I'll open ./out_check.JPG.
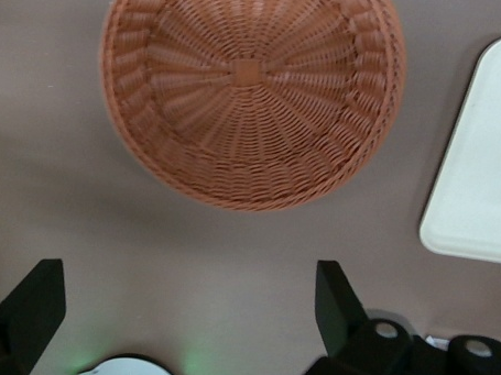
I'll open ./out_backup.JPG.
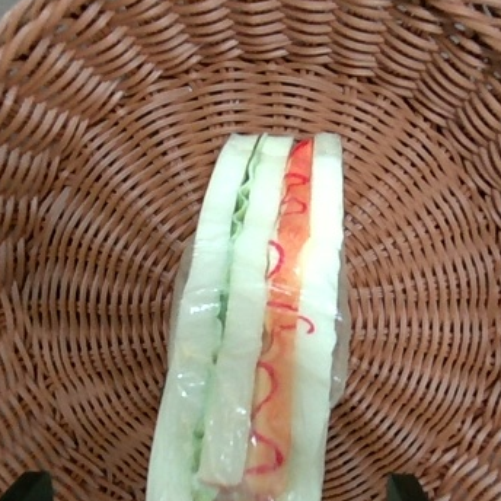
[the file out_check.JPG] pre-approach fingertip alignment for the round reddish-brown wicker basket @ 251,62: Right 4 centimetres and up 7 centimetres
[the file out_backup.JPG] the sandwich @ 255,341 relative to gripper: Right 1 centimetre, up 4 centimetres and forward 1 centimetre
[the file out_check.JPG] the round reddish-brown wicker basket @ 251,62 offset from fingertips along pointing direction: 30 centimetres
